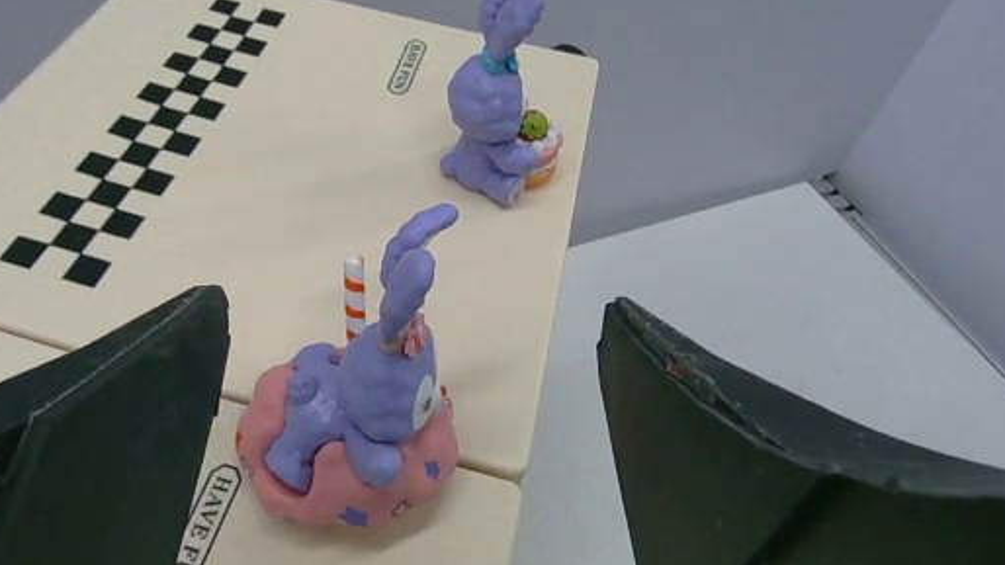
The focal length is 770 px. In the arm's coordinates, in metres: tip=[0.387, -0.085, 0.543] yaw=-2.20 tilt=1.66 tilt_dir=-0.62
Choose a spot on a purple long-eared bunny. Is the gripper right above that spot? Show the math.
Purple long-eared bunny: pixel (368, 397)
Spot straight below the gripper: (386, 468)
Offset right in the picture: about -0.007 m
Offset up in the picture: about 0.011 m
Picture right, in the arm's axes = (cos(yaw), sin(yaw)) = (cos(-2.20), sin(-2.20)) = (-0.589, -0.808)
Picture up, in the arm's axes = (-sin(yaw), cos(yaw)) = (0.808, -0.589)
Move = offset right * picture right + offset up * picture up = -0.007 * (-0.589, -0.808) + 0.011 * (0.808, -0.589) = (0.013, -0.001) m
Goal = tip + move = (0.387, -0.085) + (0.013, -0.001) = (0.400, -0.086) m
Length of the move = sqrt(0.013^2 + (-0.001)^2) = 0.013 m
Lined up (within 0.02 m)? 0.013 < 0.02, so yes
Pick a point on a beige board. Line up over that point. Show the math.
Beige board: pixel (315, 159)
Spot straight below the gripper: (386, 468)
Offset right in the picture: about -0.036 m
Offset up in the picture: about 0.150 m
Picture right, in the arm's axes = (cos(yaw), sin(yaw)) = (cos(-2.20), sin(-2.20)) = (-0.589, -0.808)
Picture up, in the arm's axes = (-sin(yaw), cos(yaw)) = (0.808, -0.589)
Move = offset right * picture right + offset up * picture up = -0.036 * (-0.589, -0.808) + 0.150 * (0.808, -0.589) = (0.142, -0.059) m
Goal = tip + move = (0.387, -0.085) + (0.142, -0.059) = (0.529, -0.144) m
Length of the move = sqrt(0.142^2 + (-0.059)^2) = 0.154 m
Already lined up (within 0.02 m)? 0.154 >= 0.02, so no
